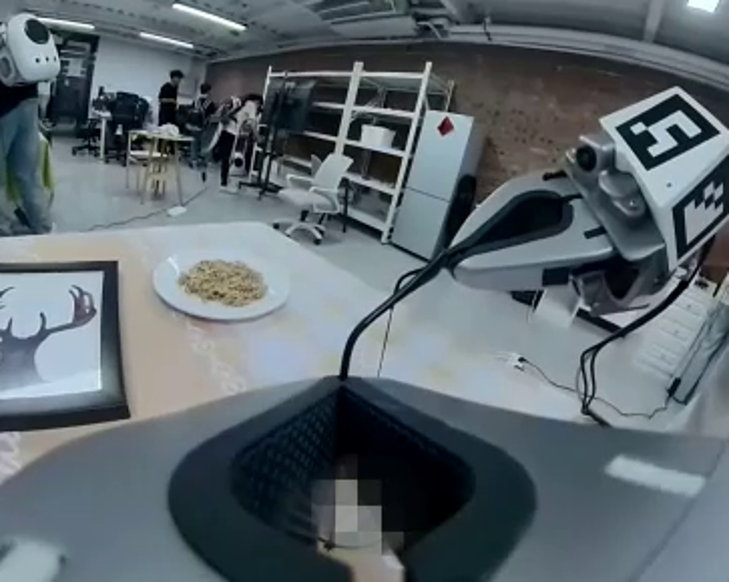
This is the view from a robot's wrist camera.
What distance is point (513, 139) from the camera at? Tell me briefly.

The camera is 2.82 m from point (513, 139).

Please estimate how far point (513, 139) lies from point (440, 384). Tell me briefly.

I'd say 3.40 m.

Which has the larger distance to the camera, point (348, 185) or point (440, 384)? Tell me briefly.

Point (348, 185) is further.

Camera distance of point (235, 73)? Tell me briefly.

It's about 4.42 m away.

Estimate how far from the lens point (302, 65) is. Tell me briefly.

4.18 m, roughly.

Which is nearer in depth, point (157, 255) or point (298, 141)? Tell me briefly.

Closer: point (157, 255)

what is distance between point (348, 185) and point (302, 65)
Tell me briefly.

I get 2.81 m.

